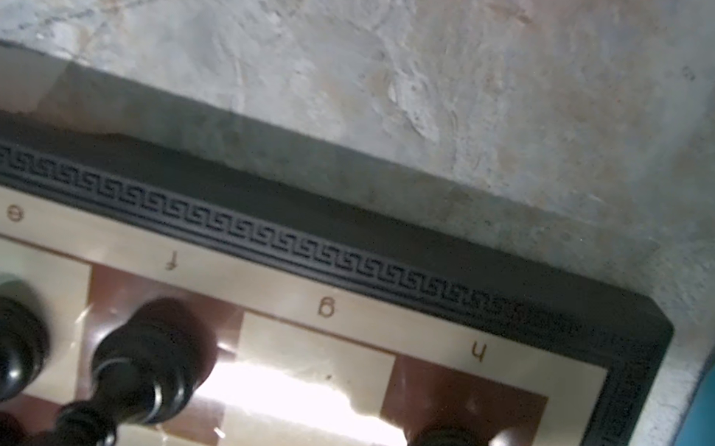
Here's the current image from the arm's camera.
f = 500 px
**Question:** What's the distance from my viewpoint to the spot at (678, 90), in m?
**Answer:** I'd estimate 0.091 m.

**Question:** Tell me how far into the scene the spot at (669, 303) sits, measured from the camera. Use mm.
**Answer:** About 103 mm.

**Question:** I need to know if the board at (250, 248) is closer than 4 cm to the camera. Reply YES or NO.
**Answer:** NO

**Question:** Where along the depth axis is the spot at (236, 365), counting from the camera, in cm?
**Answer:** 10.8 cm, roughly.

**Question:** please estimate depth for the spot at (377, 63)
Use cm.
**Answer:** Roughly 10.2 cm from the viewpoint.

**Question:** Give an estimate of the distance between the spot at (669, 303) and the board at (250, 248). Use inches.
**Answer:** It's about 3.6 in.

